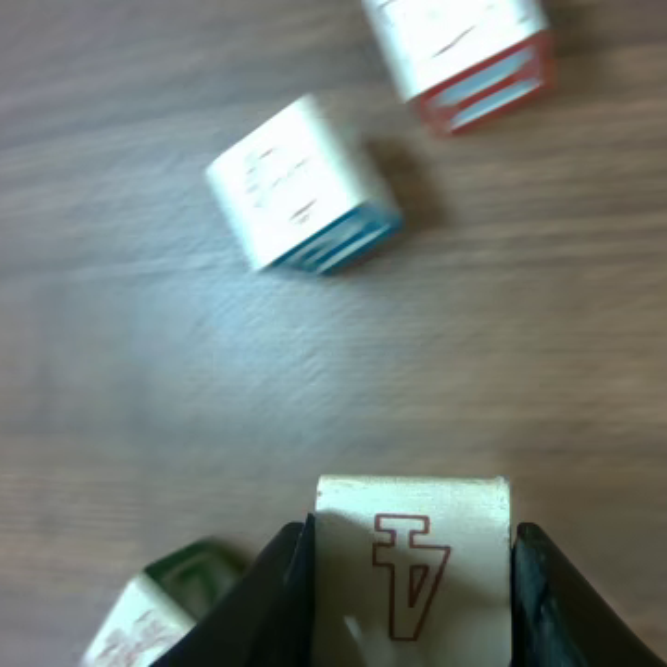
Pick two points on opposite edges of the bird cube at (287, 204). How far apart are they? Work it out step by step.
True size ≈ 3.5 cm
Edges: (240, 236), (363, 154)
Size in the image = √((363 − 240)² + (236 − 154)²) = 148 px
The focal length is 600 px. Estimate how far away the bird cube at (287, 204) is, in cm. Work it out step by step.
Distance from the camera = focal length × true size / size in the image = 600 × 3.5 / 148 = 14.2 cm
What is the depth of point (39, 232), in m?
0.197
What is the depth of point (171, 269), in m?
0.183
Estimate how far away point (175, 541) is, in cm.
18.3
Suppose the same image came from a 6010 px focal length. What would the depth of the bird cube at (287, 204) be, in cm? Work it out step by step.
Distance from the camera = focal length × true size / size in the image = 6010 × 3.5 / 148 = 142.1 cm
